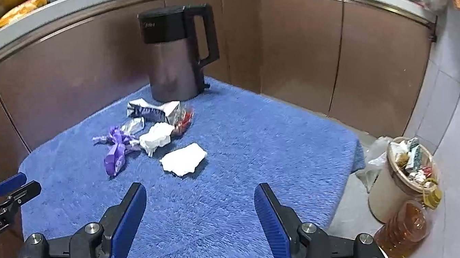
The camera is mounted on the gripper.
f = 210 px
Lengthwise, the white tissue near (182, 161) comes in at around 78mm.
